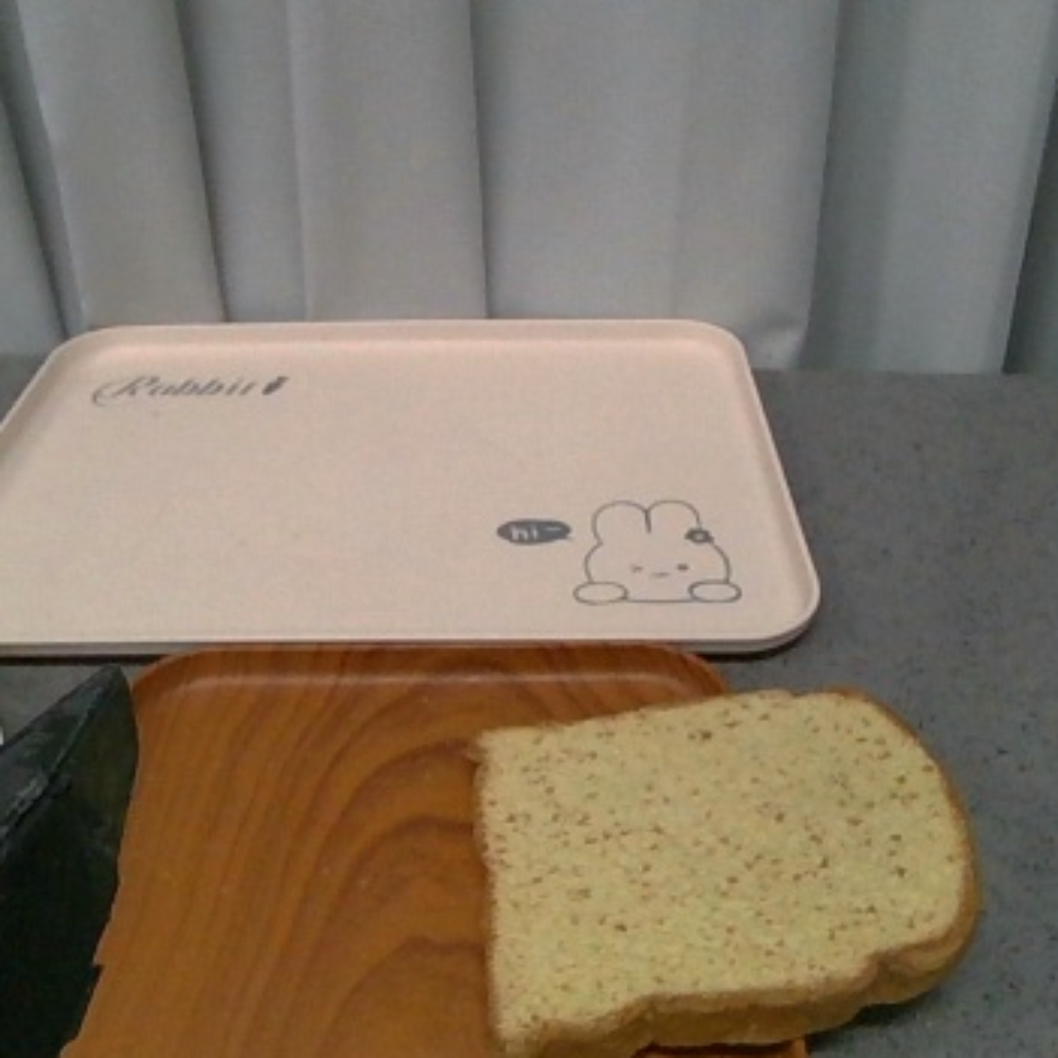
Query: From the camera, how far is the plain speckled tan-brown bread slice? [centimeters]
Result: About 34.5 centimeters.
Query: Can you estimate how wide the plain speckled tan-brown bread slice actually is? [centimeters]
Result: About 14.0 centimeters.
